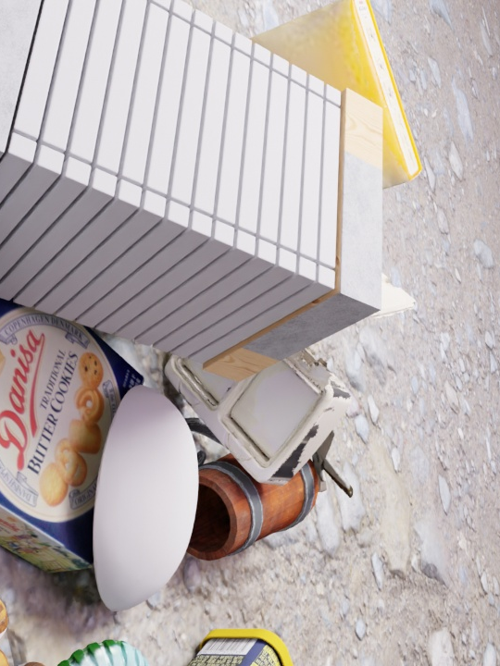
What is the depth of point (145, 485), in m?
0.548
